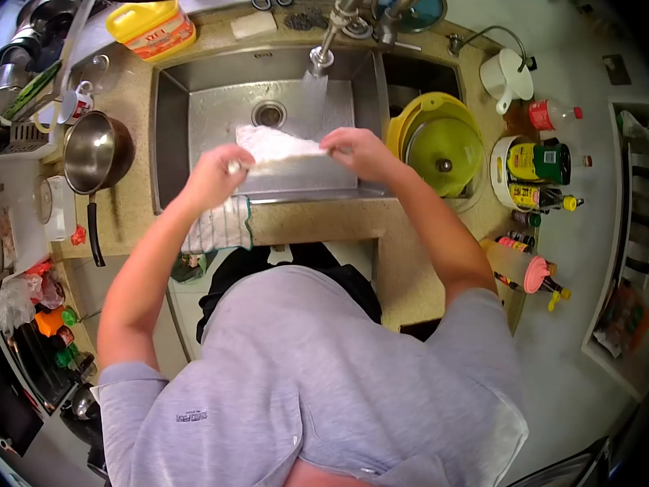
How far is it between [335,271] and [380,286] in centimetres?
17.0

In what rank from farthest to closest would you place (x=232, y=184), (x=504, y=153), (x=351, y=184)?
1. (x=351, y=184)
2. (x=504, y=153)
3. (x=232, y=184)

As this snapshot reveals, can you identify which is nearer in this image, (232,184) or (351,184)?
(232,184)

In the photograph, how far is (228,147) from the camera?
0.35 metres

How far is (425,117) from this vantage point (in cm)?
47.0

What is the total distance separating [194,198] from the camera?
0.32m

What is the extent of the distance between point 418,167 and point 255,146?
0.44 m

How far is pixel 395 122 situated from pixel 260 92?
42.8 cm

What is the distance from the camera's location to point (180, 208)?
0.31m

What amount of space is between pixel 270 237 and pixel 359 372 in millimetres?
374

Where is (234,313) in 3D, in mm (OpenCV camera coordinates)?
(-120, 96, 314)

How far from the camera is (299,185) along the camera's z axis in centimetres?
74.7

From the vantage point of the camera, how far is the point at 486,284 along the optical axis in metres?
0.33

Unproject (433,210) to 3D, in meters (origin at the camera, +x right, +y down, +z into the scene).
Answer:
(0.167, -0.049, 0.352)

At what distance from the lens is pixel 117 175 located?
1.360 feet

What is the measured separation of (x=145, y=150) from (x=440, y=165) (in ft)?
2.31

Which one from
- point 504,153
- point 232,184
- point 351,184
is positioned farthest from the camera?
point 351,184

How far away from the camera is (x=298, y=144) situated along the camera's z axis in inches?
17.32

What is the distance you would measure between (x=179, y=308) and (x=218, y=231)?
42.05 inches

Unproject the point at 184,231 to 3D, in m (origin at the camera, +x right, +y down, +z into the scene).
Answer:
(-0.198, -0.017, 0.316)

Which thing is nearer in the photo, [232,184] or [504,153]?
[232,184]

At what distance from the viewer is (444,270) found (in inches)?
13.97
